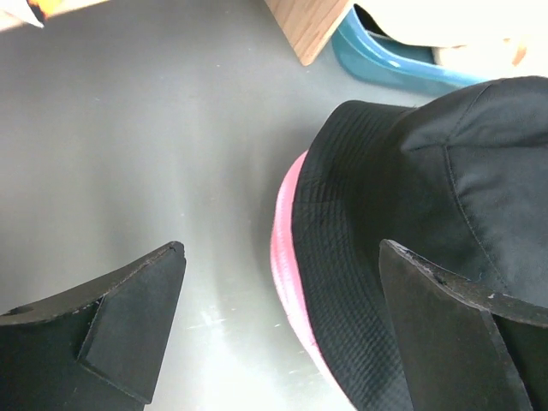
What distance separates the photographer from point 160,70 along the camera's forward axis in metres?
0.365

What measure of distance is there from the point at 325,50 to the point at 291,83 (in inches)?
2.82

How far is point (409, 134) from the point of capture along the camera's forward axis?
0.606ft

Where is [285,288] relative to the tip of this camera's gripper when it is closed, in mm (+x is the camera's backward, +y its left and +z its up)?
(-133, -5, -50)

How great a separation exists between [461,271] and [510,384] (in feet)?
0.316

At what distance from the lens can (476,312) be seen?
0.074m

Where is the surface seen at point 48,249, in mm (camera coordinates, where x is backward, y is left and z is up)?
(-309, 215, -41)

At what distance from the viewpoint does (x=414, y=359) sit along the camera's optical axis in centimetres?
10.9

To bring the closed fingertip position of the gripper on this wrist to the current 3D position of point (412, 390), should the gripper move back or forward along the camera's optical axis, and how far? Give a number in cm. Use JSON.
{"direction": "back", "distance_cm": 3.7}

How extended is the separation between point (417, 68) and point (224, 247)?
0.285 meters

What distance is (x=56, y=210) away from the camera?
316 millimetres

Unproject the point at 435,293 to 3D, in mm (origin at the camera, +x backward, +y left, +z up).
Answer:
(-94, -44, -25)

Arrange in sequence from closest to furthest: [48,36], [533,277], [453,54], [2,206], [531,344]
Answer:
1. [531,344]
2. [533,277]
3. [2,206]
4. [48,36]
5. [453,54]

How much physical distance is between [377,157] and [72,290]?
0.183 m

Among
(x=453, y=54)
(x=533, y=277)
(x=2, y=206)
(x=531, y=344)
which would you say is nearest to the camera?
(x=531, y=344)

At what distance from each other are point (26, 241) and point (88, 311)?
0.295 m

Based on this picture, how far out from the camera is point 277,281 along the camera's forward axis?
11.42 inches

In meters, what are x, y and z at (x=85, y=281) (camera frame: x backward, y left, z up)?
(-0.314, 0.183, -0.071)

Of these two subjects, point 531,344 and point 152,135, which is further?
point 152,135

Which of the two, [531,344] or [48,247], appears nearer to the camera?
[531,344]

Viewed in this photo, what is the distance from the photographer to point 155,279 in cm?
11.7

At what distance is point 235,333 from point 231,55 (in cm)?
31.3

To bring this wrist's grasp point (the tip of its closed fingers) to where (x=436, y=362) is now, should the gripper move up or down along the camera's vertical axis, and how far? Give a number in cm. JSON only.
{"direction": "down", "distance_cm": 2.5}

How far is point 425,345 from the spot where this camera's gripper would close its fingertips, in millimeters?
70

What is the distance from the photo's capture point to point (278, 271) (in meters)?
0.291

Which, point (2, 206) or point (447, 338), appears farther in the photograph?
point (2, 206)

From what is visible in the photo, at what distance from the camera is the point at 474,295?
0.278 ft
